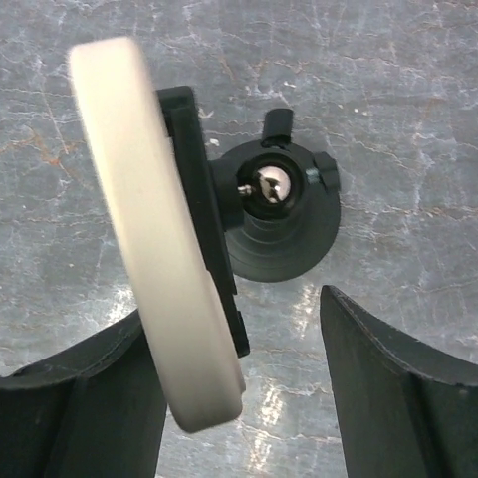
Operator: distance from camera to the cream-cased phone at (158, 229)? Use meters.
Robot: 0.08
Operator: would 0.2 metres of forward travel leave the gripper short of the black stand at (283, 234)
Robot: No
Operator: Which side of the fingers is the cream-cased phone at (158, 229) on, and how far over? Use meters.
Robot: left: 0.02
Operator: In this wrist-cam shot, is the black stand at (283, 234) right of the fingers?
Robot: Yes
